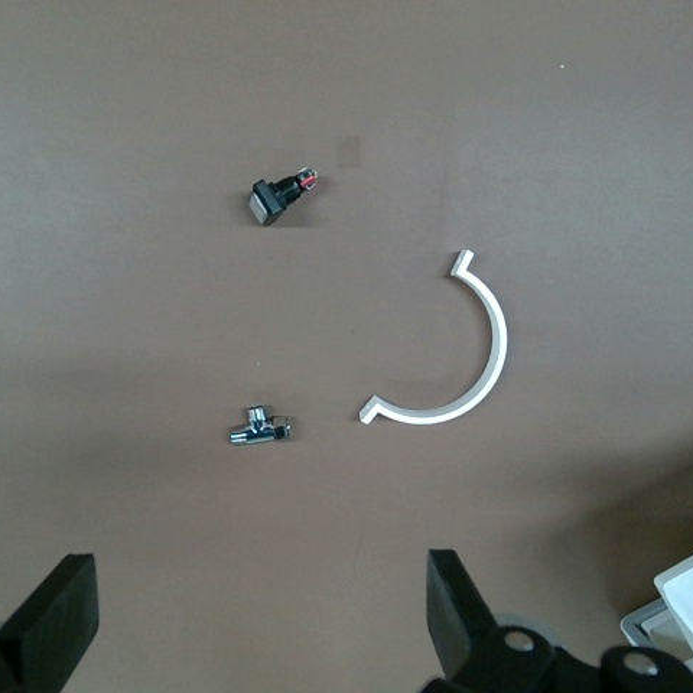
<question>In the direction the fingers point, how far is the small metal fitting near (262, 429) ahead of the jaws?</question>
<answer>About 395 mm along the axis.</answer>
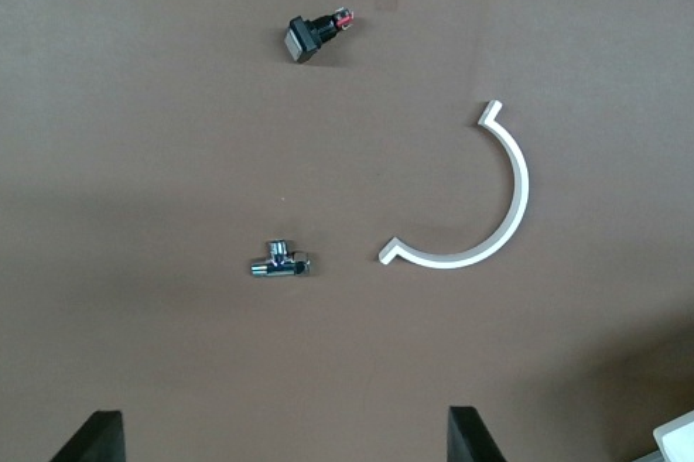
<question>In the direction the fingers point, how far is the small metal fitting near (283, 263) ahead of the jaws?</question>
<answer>About 398 mm along the axis.</answer>
